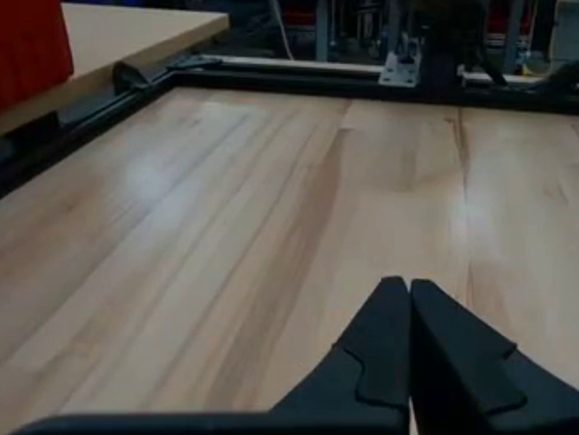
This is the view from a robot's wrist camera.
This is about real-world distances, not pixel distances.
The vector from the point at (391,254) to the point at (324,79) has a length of 0.422 m.
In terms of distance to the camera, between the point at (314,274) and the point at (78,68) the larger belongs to the point at (78,68).
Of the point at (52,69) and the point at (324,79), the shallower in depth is the point at (52,69).
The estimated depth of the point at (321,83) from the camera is 0.741 m.
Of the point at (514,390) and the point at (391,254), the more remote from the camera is the point at (391,254).
